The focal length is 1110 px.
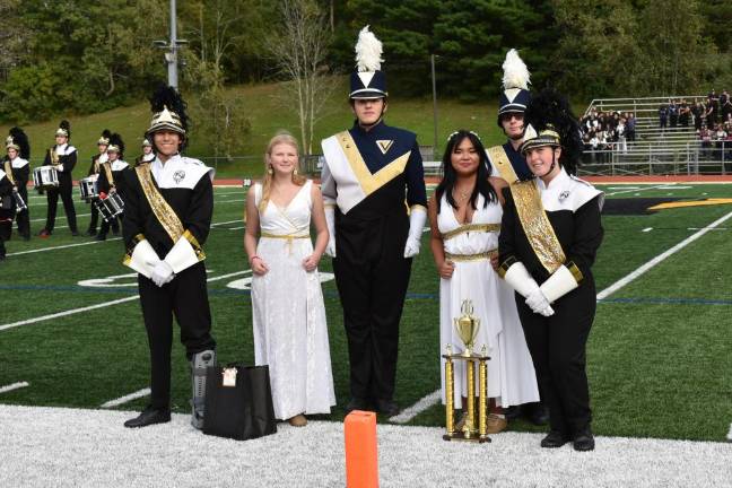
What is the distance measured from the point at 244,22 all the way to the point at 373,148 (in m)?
72.9

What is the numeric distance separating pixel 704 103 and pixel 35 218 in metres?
29.3

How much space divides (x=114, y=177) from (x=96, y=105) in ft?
189

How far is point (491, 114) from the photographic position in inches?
2452

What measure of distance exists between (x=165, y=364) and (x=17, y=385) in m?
1.61

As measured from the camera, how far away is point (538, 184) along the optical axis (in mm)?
5434

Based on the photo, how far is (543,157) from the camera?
5328 mm

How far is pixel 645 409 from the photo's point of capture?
6062 millimetres

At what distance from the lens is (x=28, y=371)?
7.62m

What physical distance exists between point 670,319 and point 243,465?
5053 millimetres

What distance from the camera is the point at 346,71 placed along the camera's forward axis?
69.9m

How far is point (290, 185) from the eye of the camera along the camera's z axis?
20.4ft

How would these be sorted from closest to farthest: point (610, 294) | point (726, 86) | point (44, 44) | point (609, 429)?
point (609, 429) < point (610, 294) < point (726, 86) < point (44, 44)

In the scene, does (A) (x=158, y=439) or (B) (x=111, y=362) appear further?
(B) (x=111, y=362)

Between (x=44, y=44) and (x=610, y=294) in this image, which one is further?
(x=44, y=44)

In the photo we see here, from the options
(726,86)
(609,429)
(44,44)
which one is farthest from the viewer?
(44,44)

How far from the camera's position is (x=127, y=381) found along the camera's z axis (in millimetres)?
7266

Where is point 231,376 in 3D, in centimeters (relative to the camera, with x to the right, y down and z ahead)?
(-70, 69, 572)

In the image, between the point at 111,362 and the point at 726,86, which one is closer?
the point at 111,362

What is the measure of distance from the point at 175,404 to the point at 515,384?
2061 millimetres

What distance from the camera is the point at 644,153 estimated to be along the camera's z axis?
39156 millimetres

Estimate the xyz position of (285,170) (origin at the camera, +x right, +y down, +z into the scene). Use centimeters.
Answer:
(-45, -41, 614)

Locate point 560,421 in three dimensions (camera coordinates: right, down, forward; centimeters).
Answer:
(95, 87, 540)
